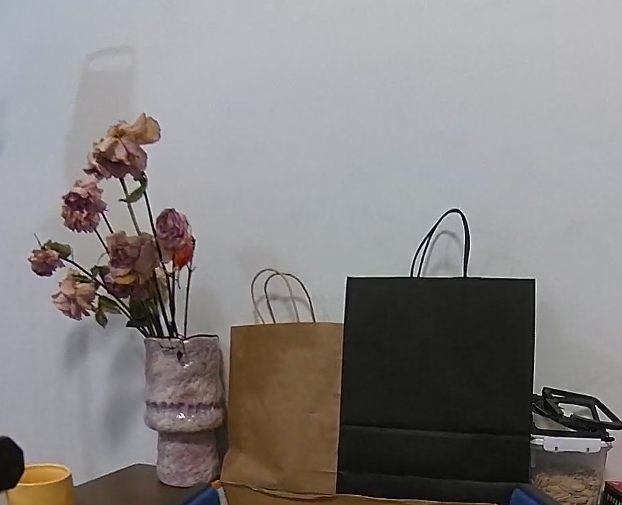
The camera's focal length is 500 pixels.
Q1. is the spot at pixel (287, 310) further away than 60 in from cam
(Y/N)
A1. N

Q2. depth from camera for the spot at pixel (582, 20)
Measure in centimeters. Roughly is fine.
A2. 70 cm

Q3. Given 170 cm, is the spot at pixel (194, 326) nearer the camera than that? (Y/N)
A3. Y

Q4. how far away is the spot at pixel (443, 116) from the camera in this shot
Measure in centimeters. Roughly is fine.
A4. 76 cm

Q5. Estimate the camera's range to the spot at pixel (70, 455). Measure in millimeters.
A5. 959 mm

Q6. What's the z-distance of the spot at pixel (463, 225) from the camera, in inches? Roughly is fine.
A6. 29 in

